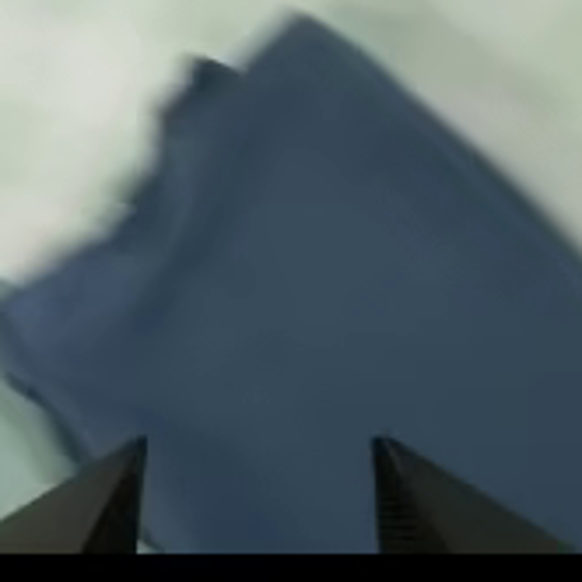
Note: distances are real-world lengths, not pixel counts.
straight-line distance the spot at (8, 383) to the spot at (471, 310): 20.4 centimeters
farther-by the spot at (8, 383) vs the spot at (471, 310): 8.9 centimeters
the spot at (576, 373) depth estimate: 24.1 centimeters
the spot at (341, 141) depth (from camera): 28.1 centimeters
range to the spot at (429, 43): 27.0 centimeters
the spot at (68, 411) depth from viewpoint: 32.8 centimeters
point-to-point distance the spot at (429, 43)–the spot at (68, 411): 19.9 centimeters
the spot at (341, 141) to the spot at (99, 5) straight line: 13.3 centimeters
